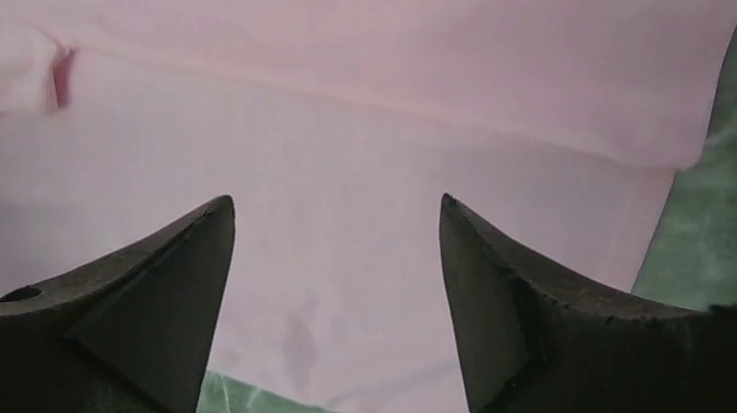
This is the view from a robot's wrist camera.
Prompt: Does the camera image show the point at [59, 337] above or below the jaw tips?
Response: below

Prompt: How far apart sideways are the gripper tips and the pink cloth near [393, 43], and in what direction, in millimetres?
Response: 27 mm to the right

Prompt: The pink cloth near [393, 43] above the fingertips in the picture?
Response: yes

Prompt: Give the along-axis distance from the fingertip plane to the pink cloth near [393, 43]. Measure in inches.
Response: 5.3 in

